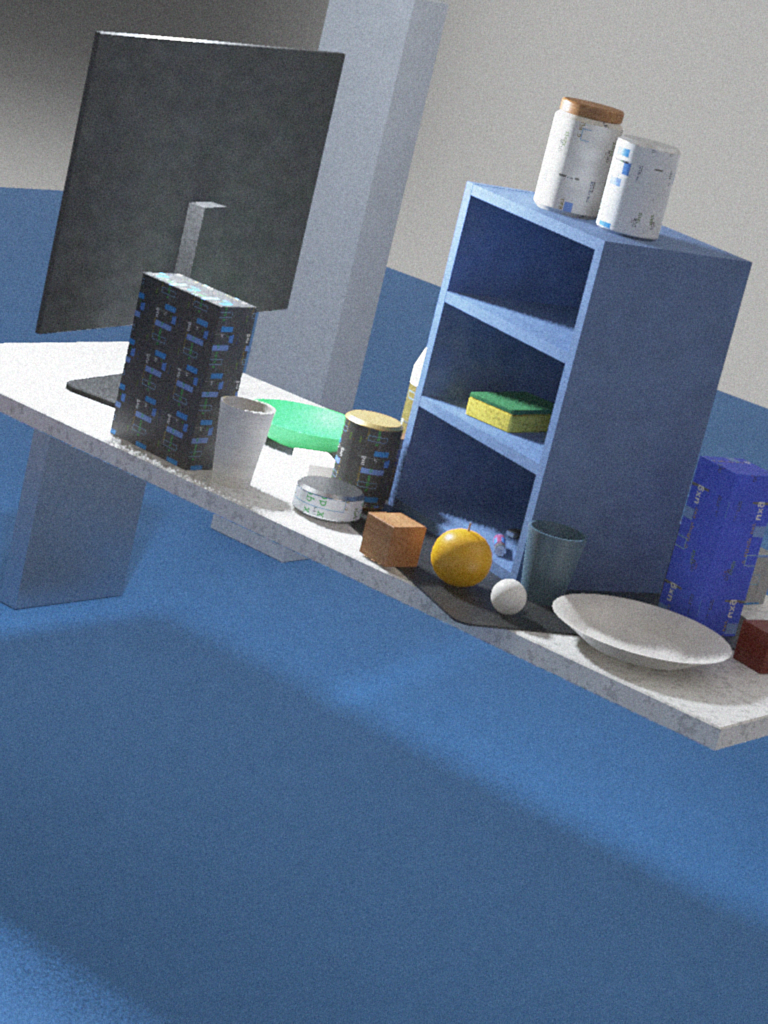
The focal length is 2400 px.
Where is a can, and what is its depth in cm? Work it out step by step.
Position in the image: (638, 188)
Opposite edges: (625, 236), (651, 140)
Size in pixels = √((651 - 625)² + (236 - 140)²) = 99 px
True size ≈ 11.3 cm
Depth = focal length × true size / size in pixels = 2400 × 11.3 / 99 = 273.9 cm
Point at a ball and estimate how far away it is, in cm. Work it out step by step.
Position in the image: (508, 596)
Opposite edges: (496, 584), (520, 609)
Size in pixels = √((520 - 496)² + (609 - 584)²) = 35 px
True size ≈ 3.9 cm
Depth = focal length × true size / size in pixels = 2400 × 3.9 / 35 = 267.4 cm
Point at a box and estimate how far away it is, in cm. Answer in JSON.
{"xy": [312, 463], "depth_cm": 306.3}
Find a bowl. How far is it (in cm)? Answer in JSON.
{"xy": [305, 425], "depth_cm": 330.7}
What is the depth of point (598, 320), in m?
2.742
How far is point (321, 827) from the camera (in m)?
3.606
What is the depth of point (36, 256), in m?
7.308
